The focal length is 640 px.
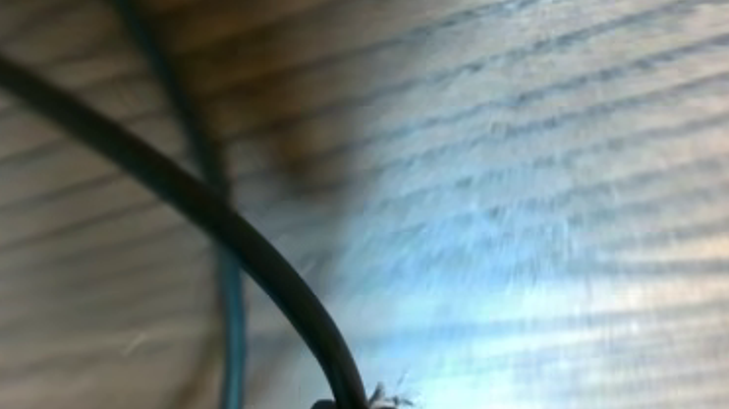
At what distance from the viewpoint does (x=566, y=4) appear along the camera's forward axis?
0.094m

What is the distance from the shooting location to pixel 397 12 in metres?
0.095

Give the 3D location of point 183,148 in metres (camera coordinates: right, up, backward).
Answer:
(-0.030, 0.009, -0.106)

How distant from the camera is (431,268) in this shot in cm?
12.0

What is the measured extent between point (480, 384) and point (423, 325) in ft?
0.072

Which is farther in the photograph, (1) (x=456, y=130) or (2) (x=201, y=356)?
(2) (x=201, y=356)

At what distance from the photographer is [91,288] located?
122 mm

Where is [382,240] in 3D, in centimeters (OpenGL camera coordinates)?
(0.3, -0.7, -11.7)

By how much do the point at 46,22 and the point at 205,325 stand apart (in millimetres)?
62

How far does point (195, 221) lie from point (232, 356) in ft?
0.111

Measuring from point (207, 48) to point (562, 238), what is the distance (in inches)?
2.76

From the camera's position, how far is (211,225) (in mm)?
114

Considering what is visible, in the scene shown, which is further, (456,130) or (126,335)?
(126,335)

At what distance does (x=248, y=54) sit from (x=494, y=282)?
0.203 ft

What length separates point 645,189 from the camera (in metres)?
0.112

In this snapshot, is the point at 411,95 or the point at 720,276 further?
the point at 720,276

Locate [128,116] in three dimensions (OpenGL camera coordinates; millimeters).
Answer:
(-38, 14, -103)

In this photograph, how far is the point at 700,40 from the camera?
9.7 centimetres

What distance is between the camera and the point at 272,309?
124mm

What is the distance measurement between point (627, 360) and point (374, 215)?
66 mm

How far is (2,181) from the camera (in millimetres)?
109
